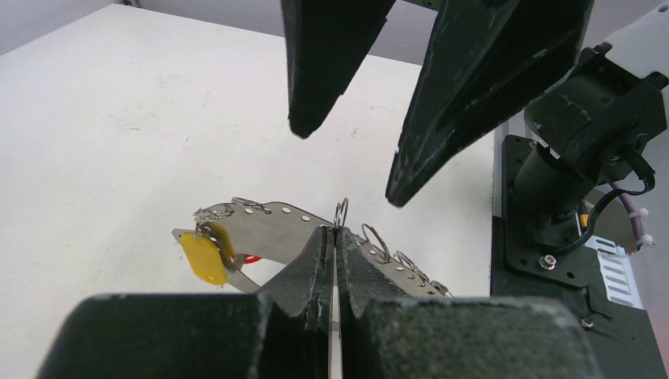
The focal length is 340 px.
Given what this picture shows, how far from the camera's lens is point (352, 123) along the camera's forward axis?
0.425m

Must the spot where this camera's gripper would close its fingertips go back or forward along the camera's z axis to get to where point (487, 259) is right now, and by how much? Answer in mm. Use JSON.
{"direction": "forward", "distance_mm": 160}

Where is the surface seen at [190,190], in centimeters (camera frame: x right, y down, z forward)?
(-14.9, -0.2, 34.4)

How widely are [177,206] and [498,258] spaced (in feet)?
1.009

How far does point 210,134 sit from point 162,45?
229 mm

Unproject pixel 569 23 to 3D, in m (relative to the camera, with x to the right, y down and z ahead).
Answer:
(0.068, -0.050, 0.100)

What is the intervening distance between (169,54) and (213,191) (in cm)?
28.0

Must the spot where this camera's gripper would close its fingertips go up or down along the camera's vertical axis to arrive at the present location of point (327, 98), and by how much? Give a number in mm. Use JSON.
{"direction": "up", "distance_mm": 63}

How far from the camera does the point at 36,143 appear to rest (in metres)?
0.369

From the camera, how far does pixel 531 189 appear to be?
1.075 feet

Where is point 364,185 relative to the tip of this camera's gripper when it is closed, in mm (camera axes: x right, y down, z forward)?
(29, -25, 210)

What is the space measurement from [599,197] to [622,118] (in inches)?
5.96

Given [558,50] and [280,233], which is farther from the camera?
[280,233]

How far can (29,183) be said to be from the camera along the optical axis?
33.6 centimetres

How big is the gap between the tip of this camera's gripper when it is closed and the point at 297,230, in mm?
27

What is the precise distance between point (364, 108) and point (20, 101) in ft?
1.380

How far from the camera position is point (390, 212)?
338mm

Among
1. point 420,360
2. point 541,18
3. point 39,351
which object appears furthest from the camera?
point 39,351

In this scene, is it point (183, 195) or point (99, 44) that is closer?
point (183, 195)

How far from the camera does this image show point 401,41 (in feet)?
1.872

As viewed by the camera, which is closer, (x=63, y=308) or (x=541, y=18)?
(x=541, y=18)

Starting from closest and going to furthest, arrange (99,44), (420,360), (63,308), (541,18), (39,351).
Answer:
(420,360) < (541,18) < (39,351) < (63,308) < (99,44)

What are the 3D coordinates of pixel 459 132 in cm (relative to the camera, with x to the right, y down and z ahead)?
(4.2, -2.1, 11.9)

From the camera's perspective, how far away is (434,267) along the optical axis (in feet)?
0.988

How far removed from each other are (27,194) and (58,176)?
30 millimetres

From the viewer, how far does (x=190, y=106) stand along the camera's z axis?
42.6 centimetres

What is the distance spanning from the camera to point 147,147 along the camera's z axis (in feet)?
1.240
